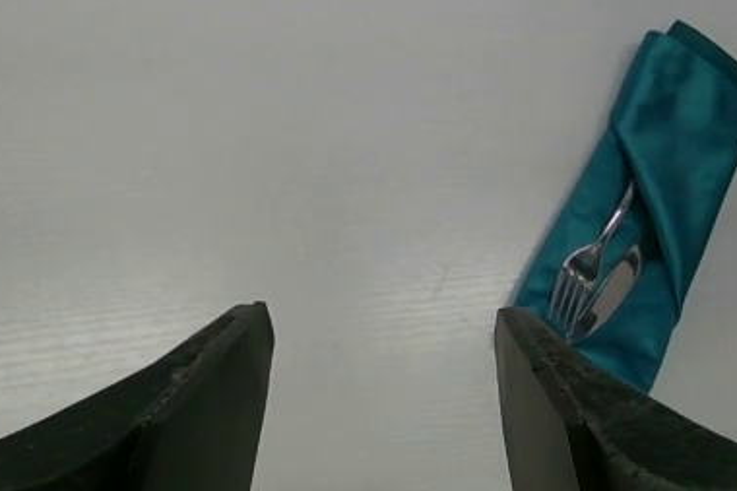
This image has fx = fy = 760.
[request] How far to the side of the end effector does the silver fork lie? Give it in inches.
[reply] right: 4.2in
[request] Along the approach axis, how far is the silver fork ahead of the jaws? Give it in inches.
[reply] ~7.3in
